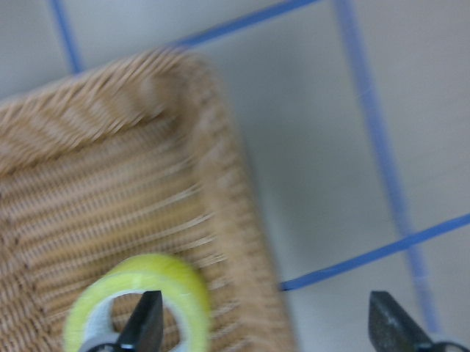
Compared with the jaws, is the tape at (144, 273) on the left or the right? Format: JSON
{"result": "left"}
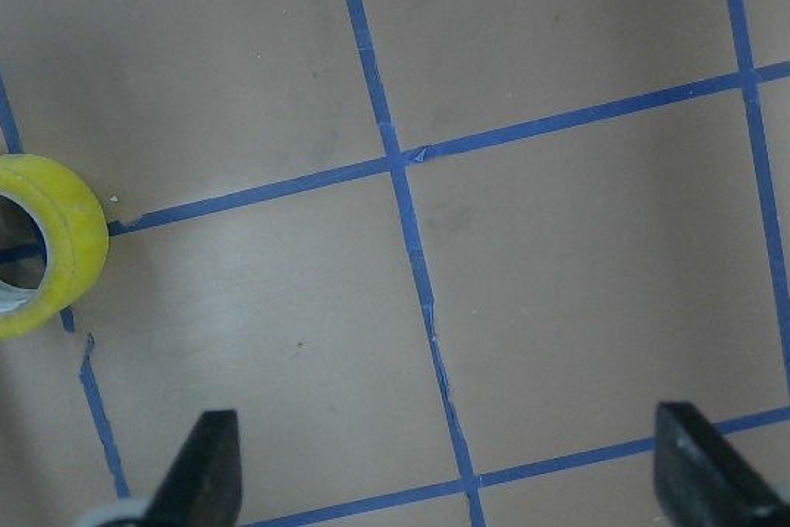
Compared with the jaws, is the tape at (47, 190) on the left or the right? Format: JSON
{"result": "left"}
